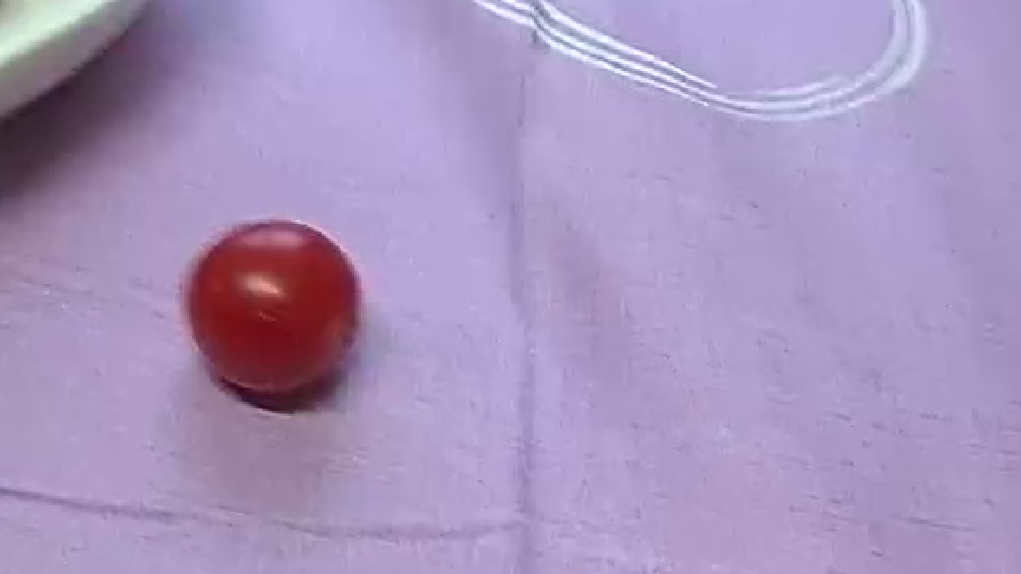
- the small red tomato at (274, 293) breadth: 1.2 in.
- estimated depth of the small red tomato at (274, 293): 6.9 in.
